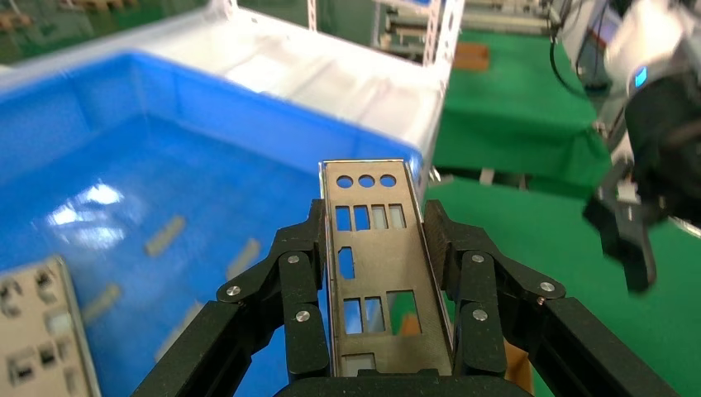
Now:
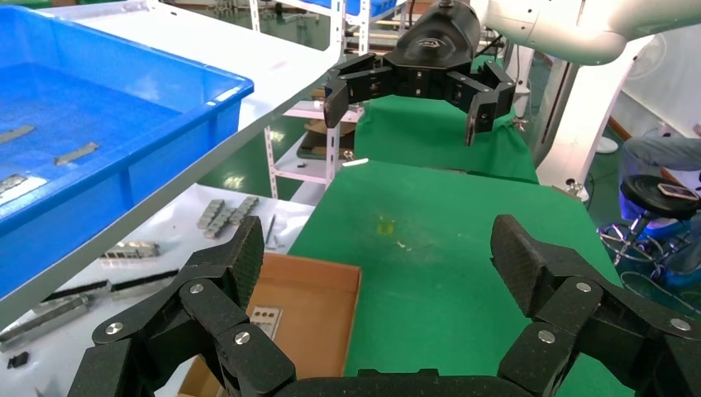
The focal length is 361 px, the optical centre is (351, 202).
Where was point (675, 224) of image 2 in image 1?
out of view
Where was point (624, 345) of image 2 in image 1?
on the gripper
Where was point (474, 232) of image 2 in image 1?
[594, 277]
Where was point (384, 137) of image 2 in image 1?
[449, 139]
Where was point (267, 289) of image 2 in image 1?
hidden
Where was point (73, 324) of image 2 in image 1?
hidden
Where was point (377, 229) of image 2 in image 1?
hidden
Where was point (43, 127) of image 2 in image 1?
[192, 218]
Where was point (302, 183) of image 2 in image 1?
hidden
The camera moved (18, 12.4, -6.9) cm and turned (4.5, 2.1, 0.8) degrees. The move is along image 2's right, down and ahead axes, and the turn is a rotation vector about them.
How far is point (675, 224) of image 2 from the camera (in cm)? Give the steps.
Same point in image 1: out of view, so can't triangulate
Estimated depth: about 167.8 cm
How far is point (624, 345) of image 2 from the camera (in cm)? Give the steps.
Same point in image 1: it moves with the camera, so can't triangulate
Estimated depth: about 9.7 cm
